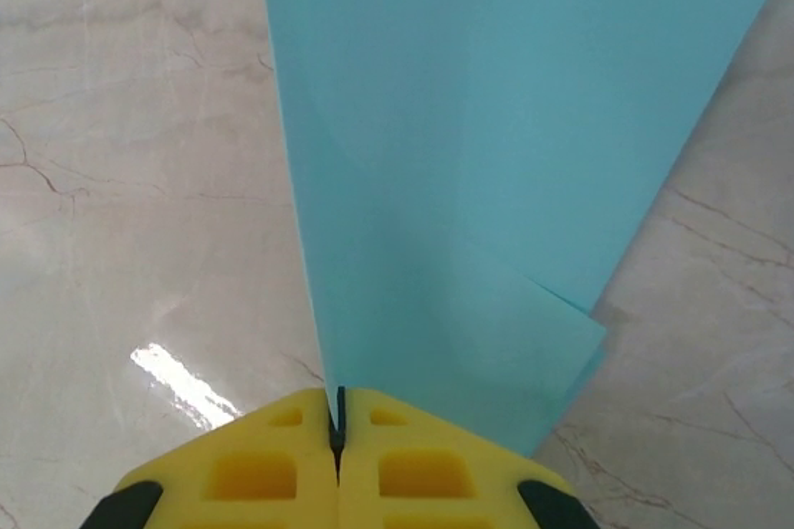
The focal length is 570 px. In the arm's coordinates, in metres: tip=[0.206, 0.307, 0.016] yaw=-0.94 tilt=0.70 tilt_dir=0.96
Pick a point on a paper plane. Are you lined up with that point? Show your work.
Paper plane: pixel (495, 135)
Going straight down, the gripper lands at: (350, 414)
Error right in the picture ~ 0.028 m
Error up in the picture ~ 0.049 m
Picture right, in the arm's axes = (cos(yaw), sin(yaw)) = (cos(-0.94), sin(-0.94)) = (0.590, -0.808)
Picture up, in the arm's axes = (-sin(yaw), cos(yaw)) = (0.808, 0.590)
Move = error right * picture right + error up * picture up = 0.028 * (0.590, -0.808) + 0.049 * (0.808, 0.590) = (0.056, 0.006) m
Target = tip + move = (0.206, 0.307) + (0.056, 0.006) = (0.262, 0.313) m
Length of the move = sqrt(0.056**2 + 0.006**2) = 0.056 m
Lined up (within 0.02 m)? 0.056 >= 0.02, so no
